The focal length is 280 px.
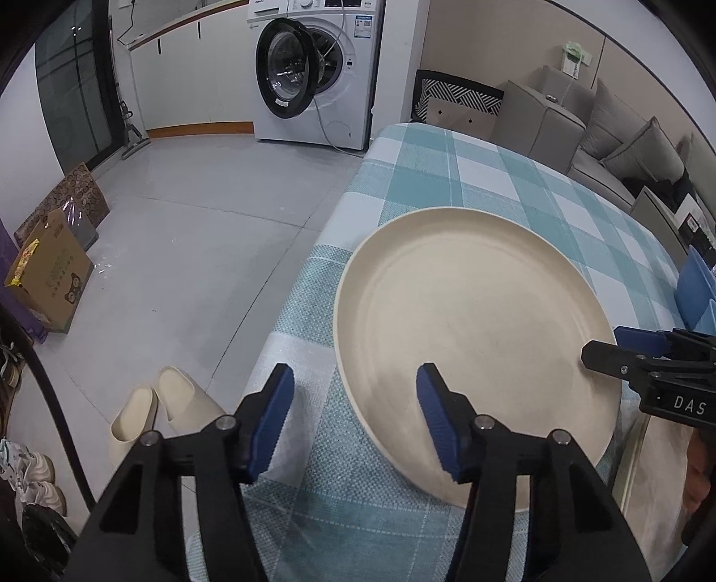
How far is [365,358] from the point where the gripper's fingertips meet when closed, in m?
0.008

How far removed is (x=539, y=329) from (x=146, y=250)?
1.119 meters

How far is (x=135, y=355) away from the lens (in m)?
0.571

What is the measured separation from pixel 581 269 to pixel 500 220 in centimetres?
12.5

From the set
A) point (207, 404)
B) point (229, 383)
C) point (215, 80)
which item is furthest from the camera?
point (215, 80)

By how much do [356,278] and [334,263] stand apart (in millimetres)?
37

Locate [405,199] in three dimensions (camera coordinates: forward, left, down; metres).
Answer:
(0.235, -0.044, -0.088)

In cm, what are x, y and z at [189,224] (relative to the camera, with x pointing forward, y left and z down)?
(87.3, 63.1, -27.5)

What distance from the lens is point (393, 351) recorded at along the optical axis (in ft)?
0.469

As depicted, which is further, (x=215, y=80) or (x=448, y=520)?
(x=215, y=80)

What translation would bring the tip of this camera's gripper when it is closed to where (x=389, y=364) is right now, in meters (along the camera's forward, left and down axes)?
(0.007, -0.017, 0.000)

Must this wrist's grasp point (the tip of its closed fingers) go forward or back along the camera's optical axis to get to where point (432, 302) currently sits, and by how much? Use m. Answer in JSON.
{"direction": "forward", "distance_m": 0.033}

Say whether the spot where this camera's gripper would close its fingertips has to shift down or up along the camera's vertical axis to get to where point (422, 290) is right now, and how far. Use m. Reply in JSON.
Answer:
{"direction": "up", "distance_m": 0.039}

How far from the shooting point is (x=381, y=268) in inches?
6.60

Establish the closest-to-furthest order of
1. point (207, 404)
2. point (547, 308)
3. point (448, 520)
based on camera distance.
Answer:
point (448, 520) < point (547, 308) < point (207, 404)

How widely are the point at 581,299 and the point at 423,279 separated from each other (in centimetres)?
13.2

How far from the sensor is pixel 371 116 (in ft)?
3.620

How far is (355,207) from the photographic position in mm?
222

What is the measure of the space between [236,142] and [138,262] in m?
0.930

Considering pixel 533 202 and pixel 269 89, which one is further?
pixel 269 89

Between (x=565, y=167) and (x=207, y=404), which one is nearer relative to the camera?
(x=207, y=404)

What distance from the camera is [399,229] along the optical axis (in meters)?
0.175

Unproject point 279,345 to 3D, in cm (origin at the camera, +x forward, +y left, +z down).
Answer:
(14.5, 4.2, 2.6)

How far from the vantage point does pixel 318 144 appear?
3.967ft

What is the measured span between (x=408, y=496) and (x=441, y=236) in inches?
6.60

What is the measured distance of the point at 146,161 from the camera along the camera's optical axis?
1.220 meters

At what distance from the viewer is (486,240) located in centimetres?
19.3
